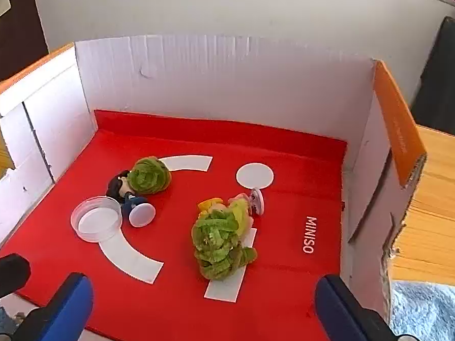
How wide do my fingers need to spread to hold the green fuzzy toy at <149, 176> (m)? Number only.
0.032
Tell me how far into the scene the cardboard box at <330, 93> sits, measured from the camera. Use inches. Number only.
9.0
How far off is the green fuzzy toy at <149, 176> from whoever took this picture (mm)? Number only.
243
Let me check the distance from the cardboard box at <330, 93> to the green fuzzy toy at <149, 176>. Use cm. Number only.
16.0
